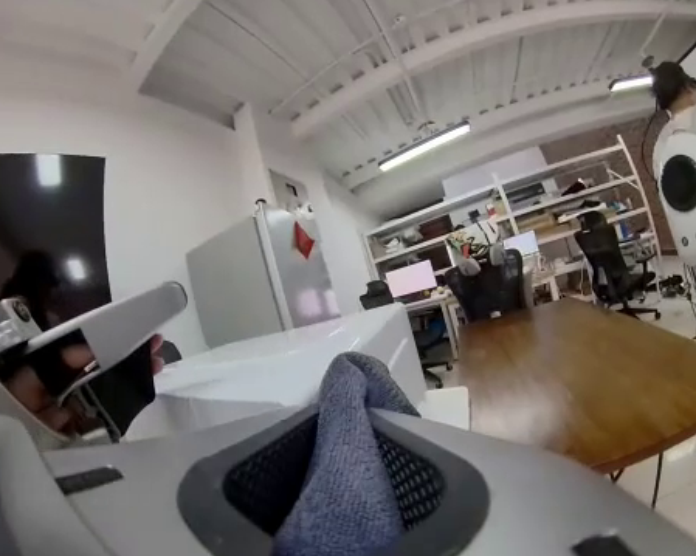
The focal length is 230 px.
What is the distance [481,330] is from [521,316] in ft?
0.701

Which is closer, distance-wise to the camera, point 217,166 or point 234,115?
point 217,166

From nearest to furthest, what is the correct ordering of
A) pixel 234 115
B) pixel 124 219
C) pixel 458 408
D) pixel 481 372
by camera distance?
pixel 458 408 < pixel 481 372 < pixel 124 219 < pixel 234 115

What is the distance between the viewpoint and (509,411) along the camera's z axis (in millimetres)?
399

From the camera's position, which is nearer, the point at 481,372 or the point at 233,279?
the point at 481,372

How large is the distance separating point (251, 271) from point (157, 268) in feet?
1.784

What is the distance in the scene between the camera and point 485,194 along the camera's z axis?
287.5 centimetres

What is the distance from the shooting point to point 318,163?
121.14 inches

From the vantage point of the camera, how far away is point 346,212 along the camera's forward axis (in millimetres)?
3359

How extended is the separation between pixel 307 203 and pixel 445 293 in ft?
6.181

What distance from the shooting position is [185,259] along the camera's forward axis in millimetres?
1112

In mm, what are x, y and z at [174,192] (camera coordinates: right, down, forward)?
(-1011, -509, 1136)

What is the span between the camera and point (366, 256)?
136.89 inches

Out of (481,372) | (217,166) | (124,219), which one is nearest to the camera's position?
(481,372)

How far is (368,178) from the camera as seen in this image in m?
3.495

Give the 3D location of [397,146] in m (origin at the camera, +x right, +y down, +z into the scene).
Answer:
(0.733, -1.930, 3.157)

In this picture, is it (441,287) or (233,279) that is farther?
(441,287)

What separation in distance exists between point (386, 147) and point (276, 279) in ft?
10.043

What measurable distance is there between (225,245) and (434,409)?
1001 mm

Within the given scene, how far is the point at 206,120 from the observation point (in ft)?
4.837

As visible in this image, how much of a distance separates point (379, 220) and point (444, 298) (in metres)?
2.528

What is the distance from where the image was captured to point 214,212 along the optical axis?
1.366m

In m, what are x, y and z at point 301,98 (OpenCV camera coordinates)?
(-0.420, -1.687, 1.865)
